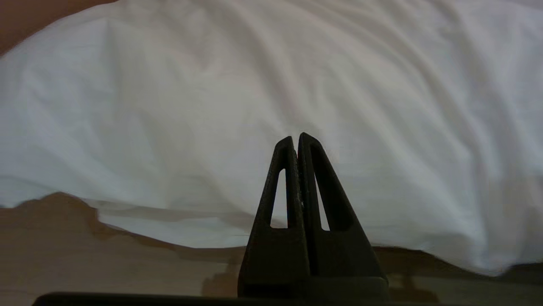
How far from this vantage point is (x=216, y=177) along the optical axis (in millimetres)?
374

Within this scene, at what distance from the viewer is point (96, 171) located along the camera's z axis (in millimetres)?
399

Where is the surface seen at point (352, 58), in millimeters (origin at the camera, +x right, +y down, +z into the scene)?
(114, -139, 388)

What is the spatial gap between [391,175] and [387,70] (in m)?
0.151

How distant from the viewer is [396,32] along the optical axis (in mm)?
435

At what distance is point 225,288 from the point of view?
780 millimetres

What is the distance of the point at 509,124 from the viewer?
34.0 cm

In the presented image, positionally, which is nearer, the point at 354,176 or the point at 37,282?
the point at 354,176

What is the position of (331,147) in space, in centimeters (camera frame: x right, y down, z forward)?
(7.5, -1.2, 34.6)

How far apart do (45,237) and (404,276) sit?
115.7 centimetres

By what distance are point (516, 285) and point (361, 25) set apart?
2.766 feet

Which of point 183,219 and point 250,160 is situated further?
point 183,219

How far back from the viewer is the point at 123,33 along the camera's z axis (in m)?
0.457

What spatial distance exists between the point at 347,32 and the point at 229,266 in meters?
0.693

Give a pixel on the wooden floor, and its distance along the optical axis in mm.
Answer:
(106, 259), 856 mm

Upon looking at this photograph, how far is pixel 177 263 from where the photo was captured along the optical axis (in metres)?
0.837

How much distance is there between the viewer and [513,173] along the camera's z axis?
1.080 feet

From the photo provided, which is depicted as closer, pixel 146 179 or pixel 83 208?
pixel 146 179
